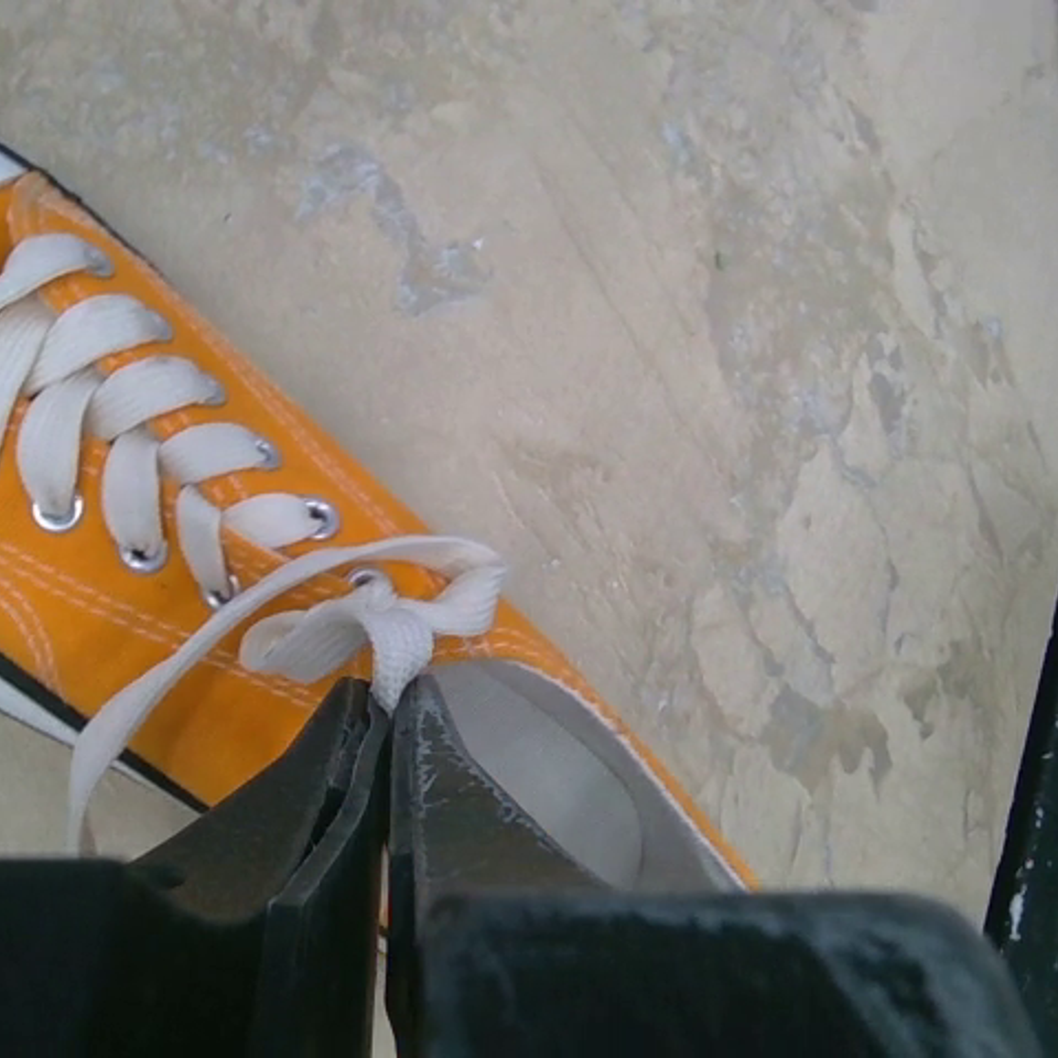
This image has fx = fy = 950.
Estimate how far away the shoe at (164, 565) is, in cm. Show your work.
True size ≈ 7.7 cm
Edge pixels: (30, 723), (297, 409)
Size in the image = √((297 - 30)² + (723 - 409)²) = 412 px
Distance = focal length × true size / size in the image = 950 × 7.7 / 412 = 17.8 cm
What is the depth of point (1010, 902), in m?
0.29
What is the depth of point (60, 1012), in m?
0.03
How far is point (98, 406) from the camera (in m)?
0.17
